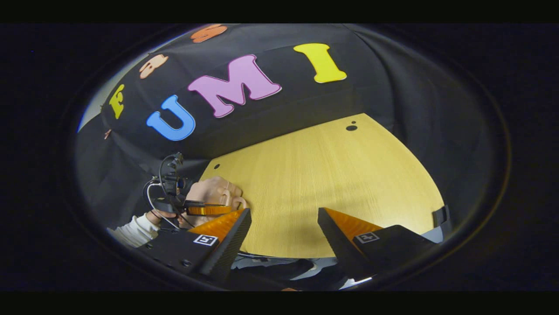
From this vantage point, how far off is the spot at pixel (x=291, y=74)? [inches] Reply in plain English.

Close to 16.7 inches.

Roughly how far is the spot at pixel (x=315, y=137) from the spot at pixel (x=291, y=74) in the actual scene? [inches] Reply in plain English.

That's roughly 15.0 inches.

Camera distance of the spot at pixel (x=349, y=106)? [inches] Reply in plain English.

Around 22.6 inches.

